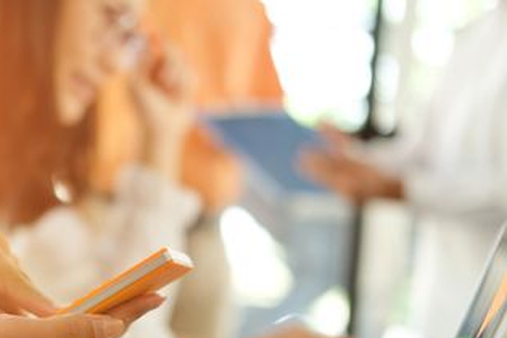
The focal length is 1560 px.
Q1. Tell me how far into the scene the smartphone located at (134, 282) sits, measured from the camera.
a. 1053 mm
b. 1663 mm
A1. a

